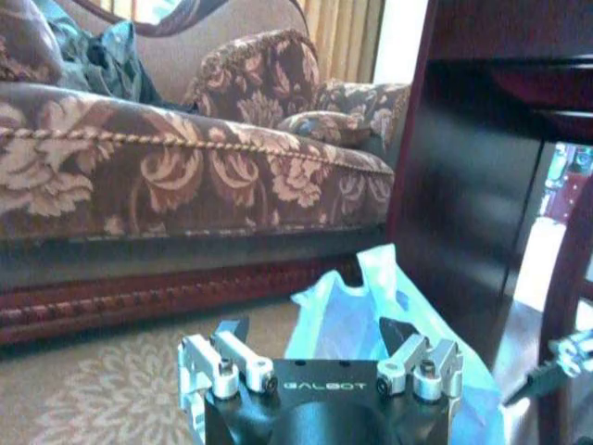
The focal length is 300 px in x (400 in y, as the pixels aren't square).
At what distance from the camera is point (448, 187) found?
2.828 feet

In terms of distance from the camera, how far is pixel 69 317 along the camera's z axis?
65.5 cm

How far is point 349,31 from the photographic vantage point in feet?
9.763

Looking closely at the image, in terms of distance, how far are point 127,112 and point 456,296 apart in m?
1.074

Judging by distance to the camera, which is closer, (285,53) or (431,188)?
(431,188)

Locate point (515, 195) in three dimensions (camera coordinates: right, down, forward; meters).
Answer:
(0.863, -0.093, 1.205)

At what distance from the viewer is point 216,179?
2.431ft

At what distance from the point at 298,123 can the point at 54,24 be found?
890mm

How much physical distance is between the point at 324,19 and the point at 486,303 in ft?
7.501

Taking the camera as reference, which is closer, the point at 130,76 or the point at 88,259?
the point at 88,259

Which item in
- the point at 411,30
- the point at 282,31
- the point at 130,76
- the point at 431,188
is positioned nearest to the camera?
the point at 431,188

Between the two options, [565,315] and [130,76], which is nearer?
[565,315]

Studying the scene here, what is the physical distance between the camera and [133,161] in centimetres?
63.0

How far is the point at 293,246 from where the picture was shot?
1.024 meters

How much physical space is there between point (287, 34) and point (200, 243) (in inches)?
43.49

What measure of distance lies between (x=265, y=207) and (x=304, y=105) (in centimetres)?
91.4

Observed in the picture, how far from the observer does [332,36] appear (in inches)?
112.12

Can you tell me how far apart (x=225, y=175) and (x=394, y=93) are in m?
0.925

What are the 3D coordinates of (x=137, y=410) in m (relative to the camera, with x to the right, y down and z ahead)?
(-0.346, 0.293, 0.636)

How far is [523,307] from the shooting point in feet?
4.617

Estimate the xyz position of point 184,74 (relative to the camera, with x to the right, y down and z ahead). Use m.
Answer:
(-0.554, -0.544, 1.441)

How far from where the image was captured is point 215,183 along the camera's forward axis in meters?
0.740

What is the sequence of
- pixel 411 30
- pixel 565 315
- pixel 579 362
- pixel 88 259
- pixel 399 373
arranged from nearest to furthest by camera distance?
pixel 399 373 → pixel 579 362 → pixel 565 315 → pixel 88 259 → pixel 411 30
